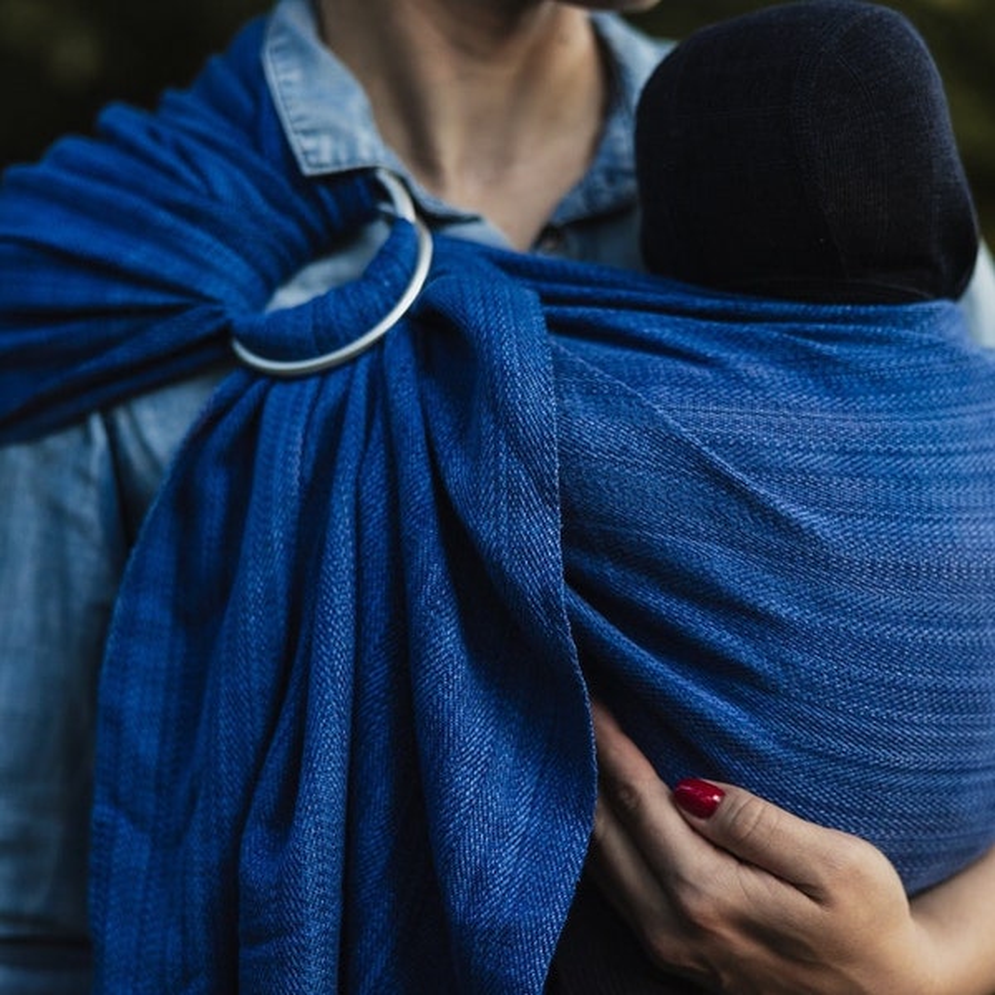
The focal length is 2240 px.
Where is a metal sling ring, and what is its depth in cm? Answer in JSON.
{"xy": [383, 324], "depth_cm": 80.4}
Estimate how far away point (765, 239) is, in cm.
76.8
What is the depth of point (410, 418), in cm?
76.7
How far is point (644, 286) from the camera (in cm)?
79.6
